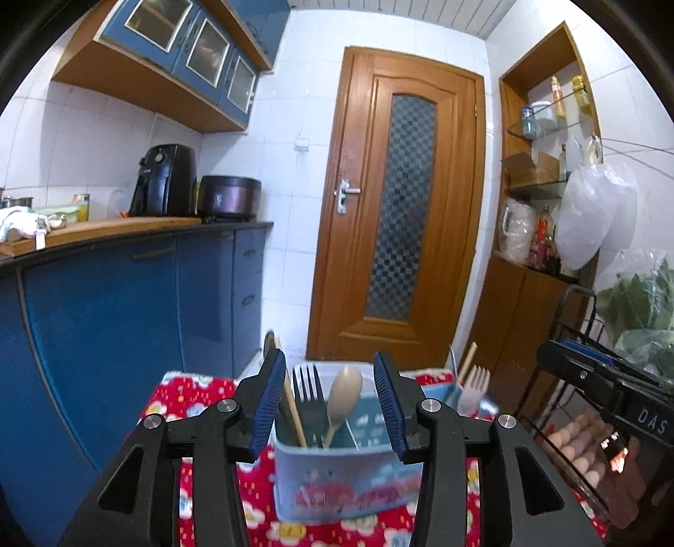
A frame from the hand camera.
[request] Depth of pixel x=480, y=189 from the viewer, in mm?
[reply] 1206mm.
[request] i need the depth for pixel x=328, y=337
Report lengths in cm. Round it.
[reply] 148cm.
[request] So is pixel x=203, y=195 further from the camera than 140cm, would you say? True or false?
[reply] False.
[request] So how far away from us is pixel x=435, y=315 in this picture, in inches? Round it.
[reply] 55in.
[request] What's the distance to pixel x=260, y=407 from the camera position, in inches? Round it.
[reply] 3in.
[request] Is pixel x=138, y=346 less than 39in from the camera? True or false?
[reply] True.
